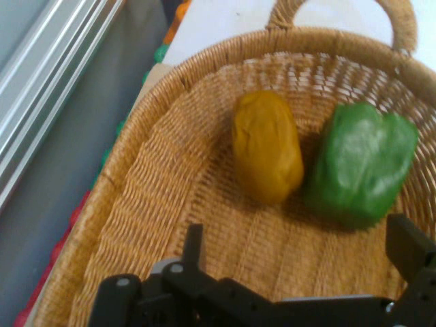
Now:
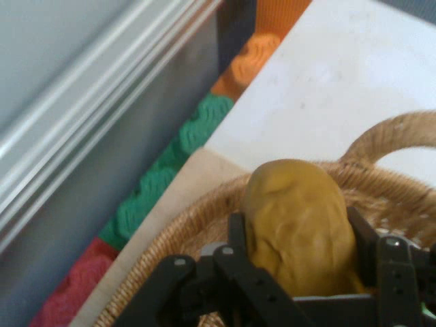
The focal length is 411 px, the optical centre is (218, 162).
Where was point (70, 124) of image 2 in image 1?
[39, 77]
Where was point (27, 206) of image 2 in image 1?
[19, 156]
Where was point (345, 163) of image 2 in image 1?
[270, 28]
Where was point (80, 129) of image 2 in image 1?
[48, 81]
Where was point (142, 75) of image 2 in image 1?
[94, 27]
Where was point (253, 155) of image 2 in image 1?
hidden
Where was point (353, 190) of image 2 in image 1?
[283, 53]
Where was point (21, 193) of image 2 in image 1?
[10, 142]
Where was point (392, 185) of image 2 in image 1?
[310, 38]
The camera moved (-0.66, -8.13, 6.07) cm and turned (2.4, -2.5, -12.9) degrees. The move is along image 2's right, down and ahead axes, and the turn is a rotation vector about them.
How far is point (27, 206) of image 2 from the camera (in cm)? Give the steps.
Match in image 1: (19, 156)
Lens distortion: small
With the camera's turn undone = (19, 156) rotated by (-2.4, 2.5, 12.9) degrees = (45, 132)
Shift in y = 132 - 206 = -74 px
Pixels from centre = 132 - 162 = -30 px
Depth = (focal length * move down - pixels from centre * move ahead) / shift = (411 * (-8.13) - (-30) * 6.07) / (-74) = (-3341.43 - (-182.1)) / (-74) = -3159.33 / (-74) = 42.7 cm
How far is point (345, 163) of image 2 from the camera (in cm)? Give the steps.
Match in image 1: (270, 28)
Lens distortion: small
With the camera's turn undone = (270, 28) rotated by (-2.4, 2.5, 12.9) degrees = (314, 63)
Shift in y = 63 - 163 = -100 px
Pixels from centre = 63 - 162 = -99 px
Depth = (focal length * move down - pixels from centre * move ahead) / shift = (411 * (-8.13) - (-99) * 6.07) / (-100) = (-3341.43 - (-600.93)) / (-100) = -2740.5 / (-100) = 27.4 cm
